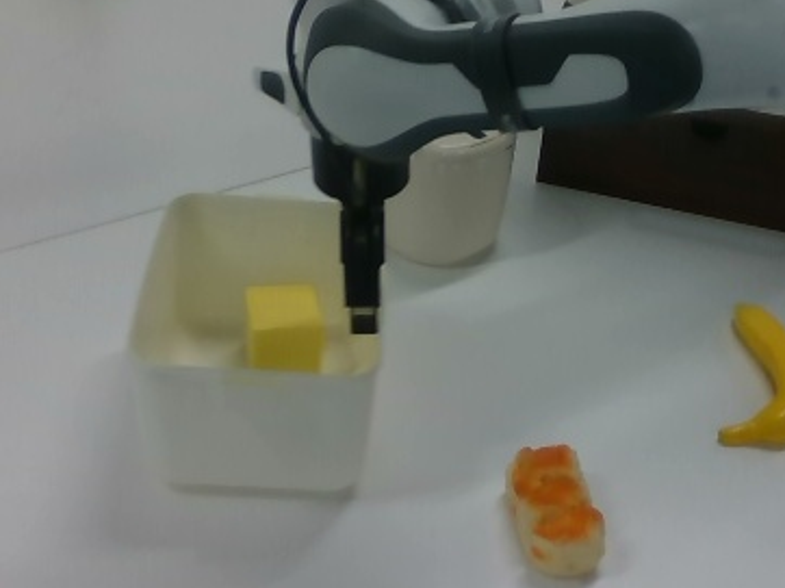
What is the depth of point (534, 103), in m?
0.735
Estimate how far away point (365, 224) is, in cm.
98.4
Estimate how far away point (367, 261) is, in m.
0.967
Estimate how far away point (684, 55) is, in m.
0.690
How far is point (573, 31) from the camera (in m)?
0.708
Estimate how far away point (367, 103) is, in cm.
77.7
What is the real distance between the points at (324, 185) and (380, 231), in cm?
5.9
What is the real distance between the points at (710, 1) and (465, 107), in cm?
15.2
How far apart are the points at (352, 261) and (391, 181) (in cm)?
6.6
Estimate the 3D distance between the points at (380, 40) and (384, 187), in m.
0.221
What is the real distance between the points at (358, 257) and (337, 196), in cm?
4.9
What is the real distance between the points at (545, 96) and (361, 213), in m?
0.284
